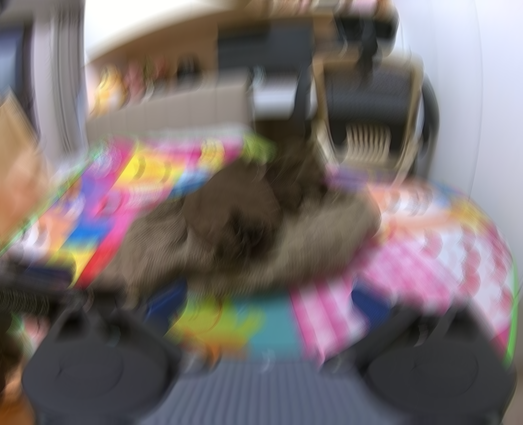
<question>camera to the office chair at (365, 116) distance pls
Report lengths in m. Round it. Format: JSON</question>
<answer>{"estimate_m": 0.95}</answer>
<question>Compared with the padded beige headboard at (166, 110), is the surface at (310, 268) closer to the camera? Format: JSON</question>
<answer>{"estimate": true}</answer>
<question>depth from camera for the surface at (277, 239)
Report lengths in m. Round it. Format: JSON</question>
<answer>{"estimate_m": 0.30}</answer>
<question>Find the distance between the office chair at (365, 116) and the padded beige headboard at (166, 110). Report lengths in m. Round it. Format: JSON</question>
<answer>{"estimate_m": 1.19}</answer>
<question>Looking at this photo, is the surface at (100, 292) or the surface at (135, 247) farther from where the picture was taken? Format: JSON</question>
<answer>{"estimate": "surface at (135, 247)"}</answer>
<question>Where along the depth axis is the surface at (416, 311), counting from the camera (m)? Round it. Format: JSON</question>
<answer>{"estimate_m": 0.07}</answer>
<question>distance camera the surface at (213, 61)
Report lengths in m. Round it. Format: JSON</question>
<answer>{"estimate_m": 1.74}</answer>
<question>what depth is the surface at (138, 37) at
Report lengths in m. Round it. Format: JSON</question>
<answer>{"estimate_m": 1.46}</answer>
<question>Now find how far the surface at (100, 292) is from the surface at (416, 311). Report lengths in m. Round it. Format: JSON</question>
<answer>{"estimate_m": 0.18}</answer>
